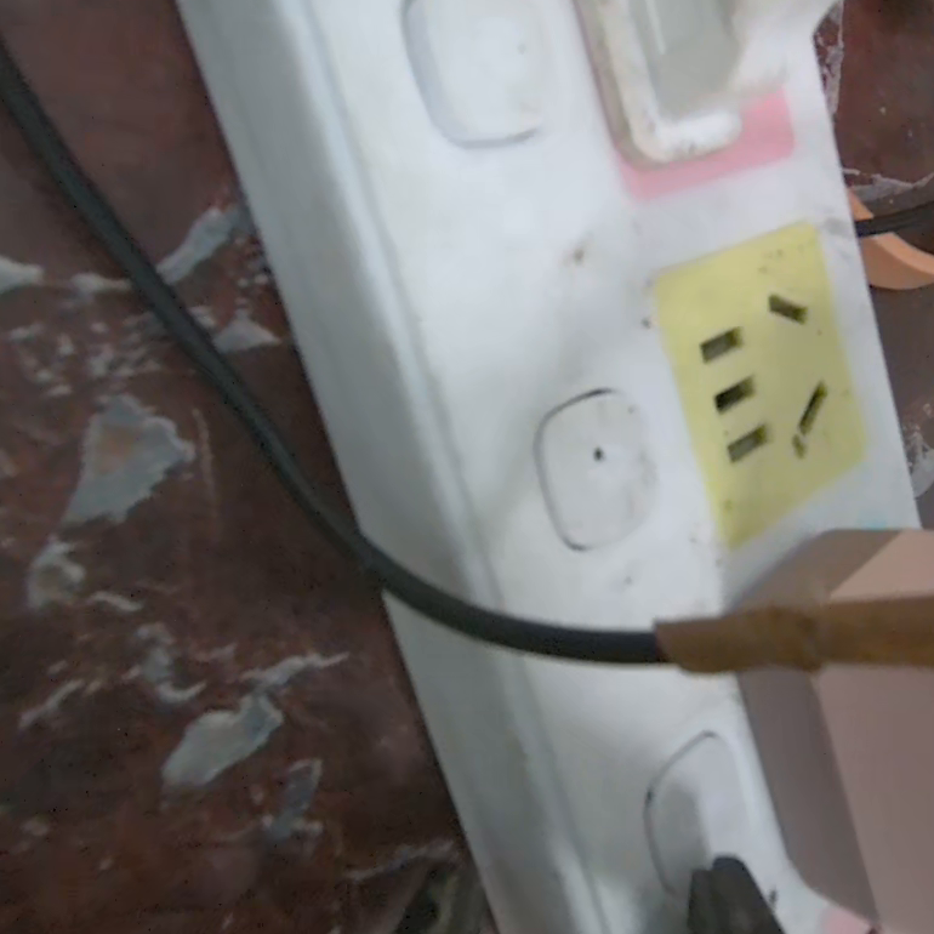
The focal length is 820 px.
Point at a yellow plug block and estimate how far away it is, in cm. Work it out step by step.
Position in the image: (756, 349)
Endpoints: (730, 248), (801, 502)
Size in the image = sqrt((801 - 730)^2 + (502 - 248)^2) = 264 px
Physical size: about 3.4 cm
Distance from the camera = focal length * physical size / size in the image = 820 * 3.4 / 264 = 10.6 cm
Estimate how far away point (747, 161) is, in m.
0.108
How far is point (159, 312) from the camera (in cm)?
8.9
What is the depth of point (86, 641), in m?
0.086
